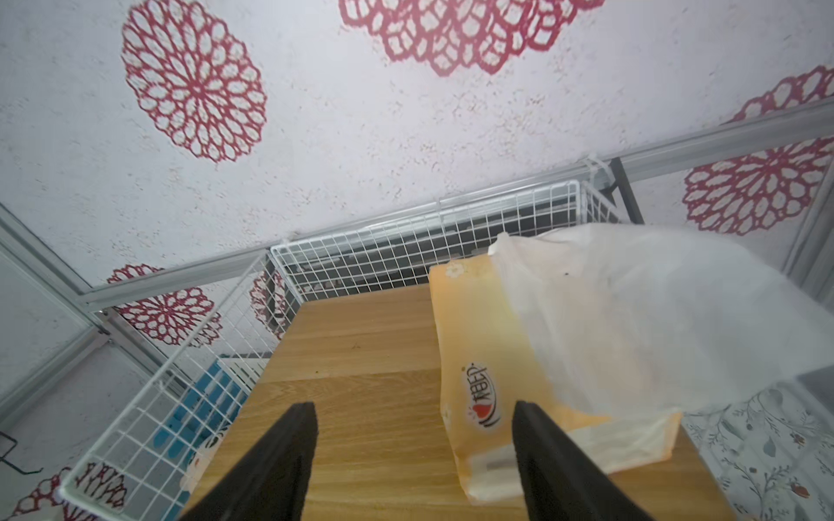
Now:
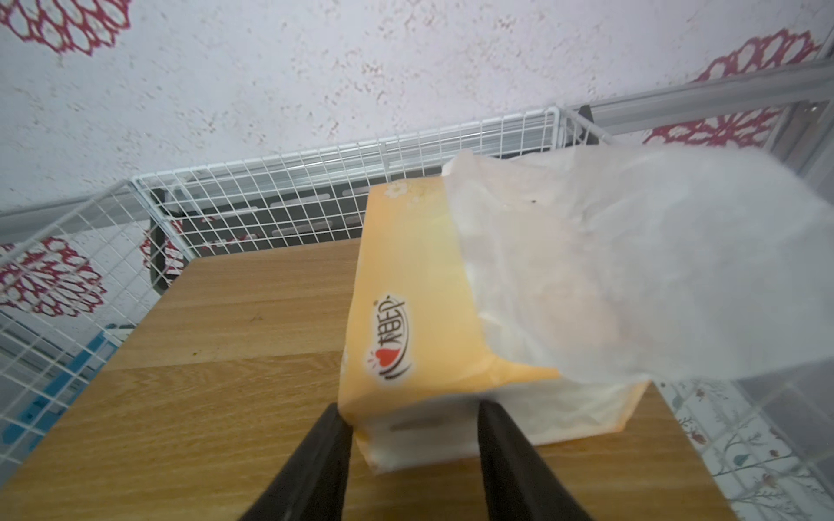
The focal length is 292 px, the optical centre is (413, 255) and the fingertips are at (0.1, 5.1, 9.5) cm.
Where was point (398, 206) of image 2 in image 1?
[460, 284]
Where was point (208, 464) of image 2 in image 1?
[338, 444]
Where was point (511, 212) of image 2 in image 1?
[552, 286]
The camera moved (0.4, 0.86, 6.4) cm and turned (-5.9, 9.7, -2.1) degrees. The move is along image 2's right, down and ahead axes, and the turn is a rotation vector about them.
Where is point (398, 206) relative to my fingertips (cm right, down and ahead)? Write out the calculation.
Same point in image 1: (460, 284)
Lens distortion: small, but non-square pixels can throw off triangulation
Depth by eye ≈ 14.4 cm
Right of the camera ≈ -0.7 cm
Down from the camera ≈ -2.2 cm
From the fingertips = (right, down, depth) − fingertips = (-0.7, -2.2, 14.4) − (0.1, 5.1, 9.5) = (-0.8, -7.3, 4.9) cm
Between the fingers? no
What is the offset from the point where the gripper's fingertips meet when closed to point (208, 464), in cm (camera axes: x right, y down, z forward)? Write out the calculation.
Same point in image 1: (338, 444)
Lens distortion: small
Corrected for the turn = (338, 444) rotated by (5.9, -9.7, 2.1) degrees = (282, 410)
Shift in x = 282 − 208 = 74 px
Pixels from centre = 282 − 413 = -131 px
Depth = (focal length × move right − pixels from centre × move ahead) / shift = (292 × 0.4 − (-131) × 6.4) / 74 = (116.8 − (-838.4)) / 74 = 955.2 / 74 = 12.9 cm
Right of the camera ≈ -9.1 cm
Down from the camera ≈ 8.6 cm
From the fingertips = (right, down, depth) − fingertips = (-9.1, 8.6, 12.9) − (0.1, 5.1, 9.5) = (-9.2, 3.5, 3.4) cm
Between the fingers? no
